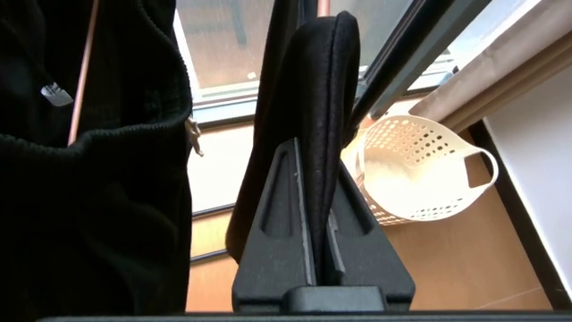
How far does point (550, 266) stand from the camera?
1.229m

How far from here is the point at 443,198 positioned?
112.1 centimetres

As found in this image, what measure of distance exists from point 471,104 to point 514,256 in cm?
72.4

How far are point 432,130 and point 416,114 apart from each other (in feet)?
0.795

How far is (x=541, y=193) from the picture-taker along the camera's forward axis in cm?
124.9

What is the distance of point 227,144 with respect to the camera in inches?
50.97

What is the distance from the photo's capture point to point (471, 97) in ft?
3.525

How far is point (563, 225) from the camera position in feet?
3.897

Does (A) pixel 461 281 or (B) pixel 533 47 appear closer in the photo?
(B) pixel 533 47

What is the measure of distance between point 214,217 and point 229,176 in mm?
181

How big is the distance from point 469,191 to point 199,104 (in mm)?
1104

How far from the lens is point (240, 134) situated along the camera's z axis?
1.320 metres

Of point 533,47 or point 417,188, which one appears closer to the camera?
point 533,47

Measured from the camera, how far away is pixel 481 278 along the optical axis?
1.219m

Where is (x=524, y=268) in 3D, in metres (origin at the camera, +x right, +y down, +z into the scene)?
(1.057, 0.471, 1.258)

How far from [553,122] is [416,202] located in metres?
0.609

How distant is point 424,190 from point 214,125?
95.0cm

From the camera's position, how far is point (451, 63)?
1472 millimetres

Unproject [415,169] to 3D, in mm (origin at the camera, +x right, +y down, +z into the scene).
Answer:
(581, 35, 1276)

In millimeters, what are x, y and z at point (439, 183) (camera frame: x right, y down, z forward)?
(635, 90, 1175)

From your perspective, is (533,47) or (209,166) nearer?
(533,47)
